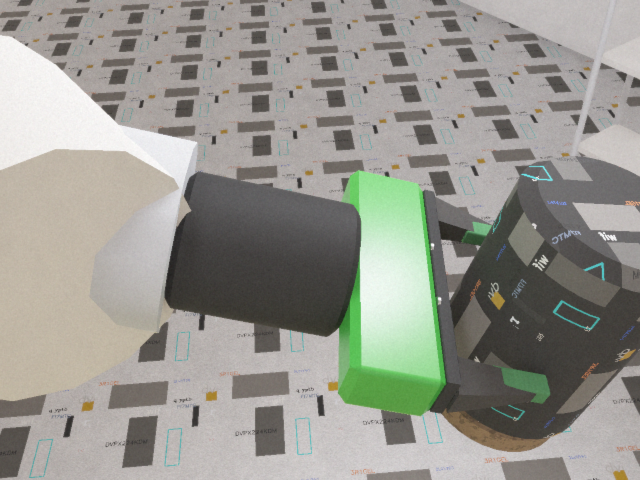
The image puts the surface at <108, 329> at a depth of 280 mm.
Of the surface at <374, 334> and the surface at <189, 374>, nearest the camera position is the surface at <374, 334>.
Looking at the jar at pixel <553, 296> and the surface at <184, 350>, what sits nearer the lens is the jar at pixel <553, 296>.
The surface at <51, 91> has a depth from the camera of 269 mm.
In the real scene, the jar at pixel <553, 296> and the surface at <51, 91> are separated by 212 mm, point to point.
Looking through the camera, the surface at <457, 375> is about 270 mm away.
